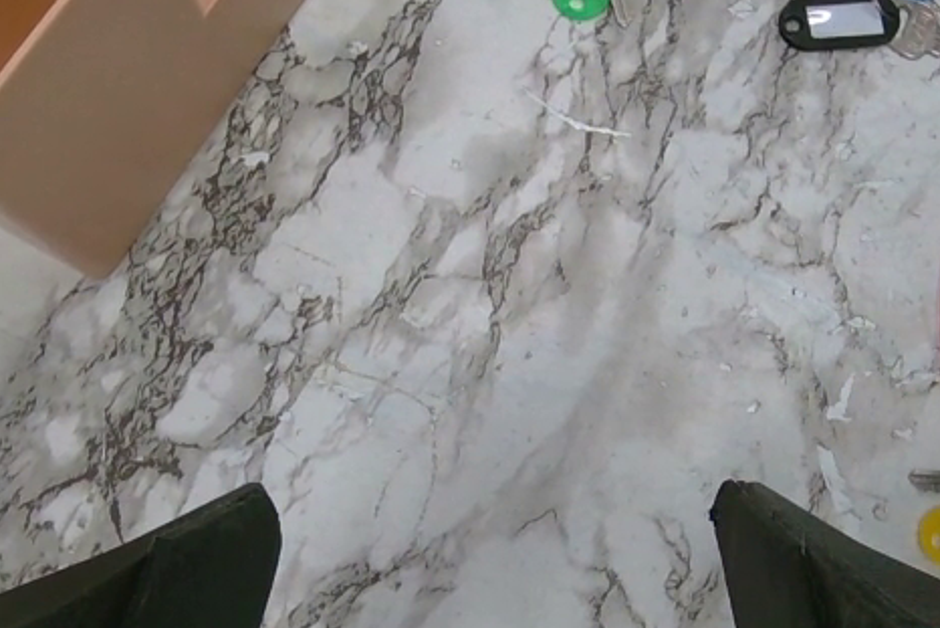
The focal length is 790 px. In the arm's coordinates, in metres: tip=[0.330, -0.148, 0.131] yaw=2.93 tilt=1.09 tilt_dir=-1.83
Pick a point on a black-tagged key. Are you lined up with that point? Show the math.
Black-tagged key: at (821, 23)
Spot straight below the gripper: (481, 534)
Gap right in the picture ≈ 0.129 m
Gap up in the picture ≈ 0.193 m
Picture right, in the arm's axes = (cos(yaw), sin(yaw)) = (cos(2.93), sin(2.93)) = (-0.978, 0.210)
Picture up, in the arm's axes = (-sin(yaw), cos(yaw)) = (-0.210, -0.978)
Move = gap right × picture right + gap up × picture up = 0.129 × (-0.978, 0.210) + 0.193 × (-0.210, -0.978) = (-0.167, -0.162) m
Target = tip + move = (0.330, -0.148) + (-0.167, -0.162) = (0.163, -0.310) m
Distance to move = √((-0.167)² + (-0.162)²) = 0.233 m
Lined up (within 0.02 m)? 0.233 ≥ 0.02, so no
